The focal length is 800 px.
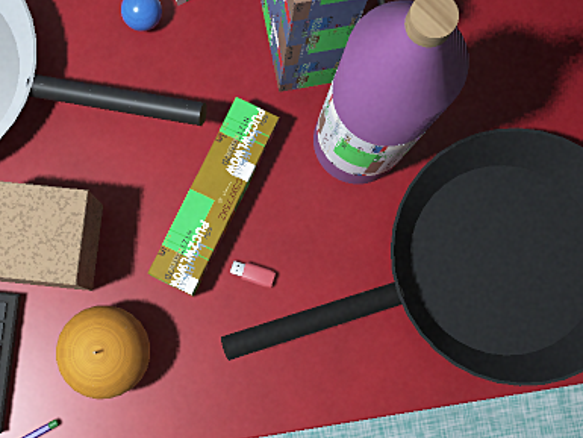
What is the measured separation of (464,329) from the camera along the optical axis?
781 millimetres

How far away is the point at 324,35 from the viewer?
2.222 ft

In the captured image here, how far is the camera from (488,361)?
764 mm

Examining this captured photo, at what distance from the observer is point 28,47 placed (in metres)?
0.767

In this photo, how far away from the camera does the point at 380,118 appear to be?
0.581m

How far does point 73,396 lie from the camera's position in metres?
0.750

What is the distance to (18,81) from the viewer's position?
785 mm

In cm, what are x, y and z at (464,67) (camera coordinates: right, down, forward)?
(12.0, -10.5, 56.8)

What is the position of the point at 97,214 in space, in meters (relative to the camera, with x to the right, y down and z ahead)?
(-0.184, -0.004, 0.754)

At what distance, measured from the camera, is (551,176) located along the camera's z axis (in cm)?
80.7

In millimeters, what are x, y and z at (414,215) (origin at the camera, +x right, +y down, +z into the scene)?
(118, -3, 784)

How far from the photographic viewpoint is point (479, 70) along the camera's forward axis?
827 millimetres
